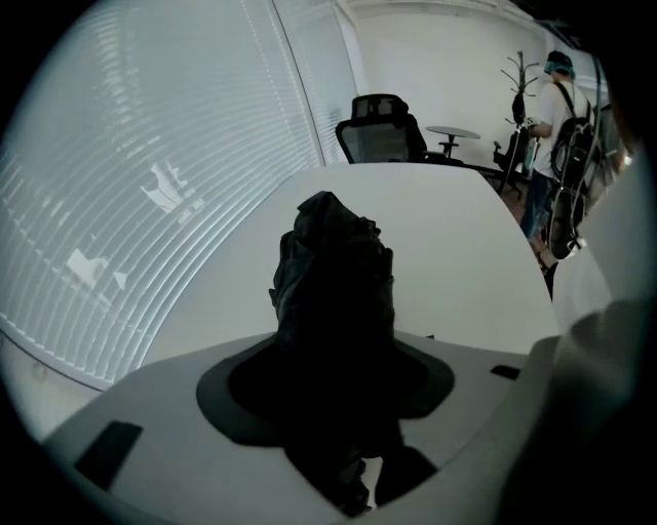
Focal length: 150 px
Straight-line distance, the point at x=209, y=314 to the point at x=267, y=235? In mm, please. Return JSON.
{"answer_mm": 201}
Is the point at x=451, y=249 more than 500mm from where the picture was taken? Return JSON.
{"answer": false}
Which one is less deep in the scene, the point at x=285, y=146 or the point at x=324, y=131? Return JSON.
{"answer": "point at x=285, y=146"}
Along the viewing direction, how far away is the point at x=387, y=194? In mm, please. Return JSON.
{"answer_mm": 323}
Guess how far the point at x=262, y=187 is from the lens. In mm, please. Return JSON.
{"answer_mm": 458}
